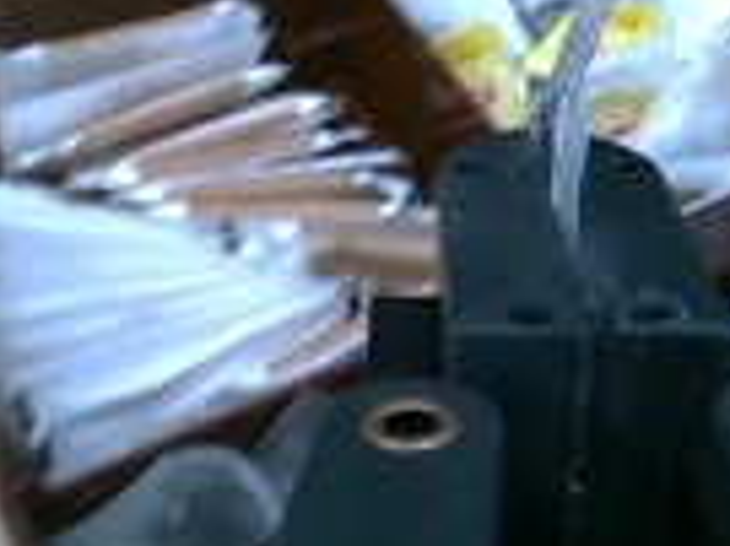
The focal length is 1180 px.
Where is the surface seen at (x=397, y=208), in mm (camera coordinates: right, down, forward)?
(8, -15, 263)

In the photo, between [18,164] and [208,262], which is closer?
[208,262]

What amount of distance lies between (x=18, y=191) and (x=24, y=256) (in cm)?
2.3

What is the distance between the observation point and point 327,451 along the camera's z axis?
6.9 cm

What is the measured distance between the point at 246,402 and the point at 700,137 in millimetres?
133

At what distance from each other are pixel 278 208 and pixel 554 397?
0.186m

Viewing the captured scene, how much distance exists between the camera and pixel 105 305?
0.239 m

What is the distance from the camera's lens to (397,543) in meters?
0.062

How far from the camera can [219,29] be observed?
295 mm

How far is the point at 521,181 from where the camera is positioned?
106 mm

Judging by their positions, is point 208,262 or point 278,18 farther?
point 278,18

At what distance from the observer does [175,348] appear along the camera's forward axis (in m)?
0.233

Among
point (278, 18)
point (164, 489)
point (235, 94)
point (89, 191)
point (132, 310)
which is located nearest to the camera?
point (164, 489)

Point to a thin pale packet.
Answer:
(581, 78)

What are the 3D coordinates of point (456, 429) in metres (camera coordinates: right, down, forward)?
(0.006, 0.009, 0.071)

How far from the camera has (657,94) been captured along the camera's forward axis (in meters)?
0.284

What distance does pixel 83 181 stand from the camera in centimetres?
27.6

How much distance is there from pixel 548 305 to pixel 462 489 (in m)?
0.020
